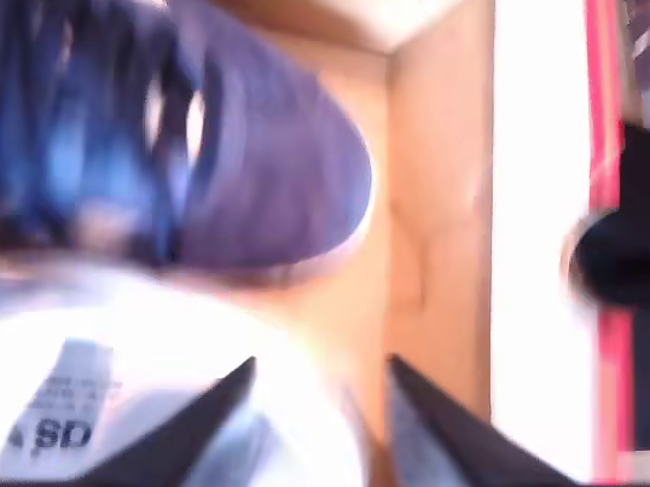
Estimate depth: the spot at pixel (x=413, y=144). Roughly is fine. 25 centimetres, roughly.
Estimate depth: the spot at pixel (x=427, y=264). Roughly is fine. 23 centimetres, roughly.
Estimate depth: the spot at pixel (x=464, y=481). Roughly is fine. 8 centimetres, roughly.
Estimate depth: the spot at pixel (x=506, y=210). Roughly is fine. 19 centimetres, roughly.
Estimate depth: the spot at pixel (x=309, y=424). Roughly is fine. 13 centimetres, roughly.
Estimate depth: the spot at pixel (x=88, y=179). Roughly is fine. 14 centimetres, roughly.
